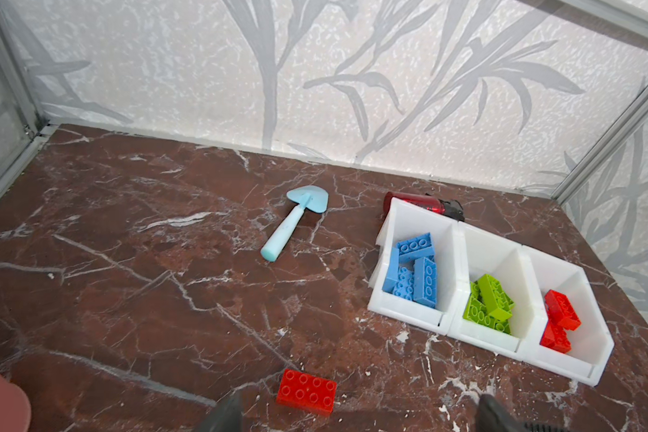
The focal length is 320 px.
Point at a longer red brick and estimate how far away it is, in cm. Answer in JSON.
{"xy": [305, 390], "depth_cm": 36.0}
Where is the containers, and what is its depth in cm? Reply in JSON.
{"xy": [493, 252], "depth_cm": 56.2}
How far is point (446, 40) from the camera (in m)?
0.587
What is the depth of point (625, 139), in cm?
77.4
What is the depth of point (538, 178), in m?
0.872
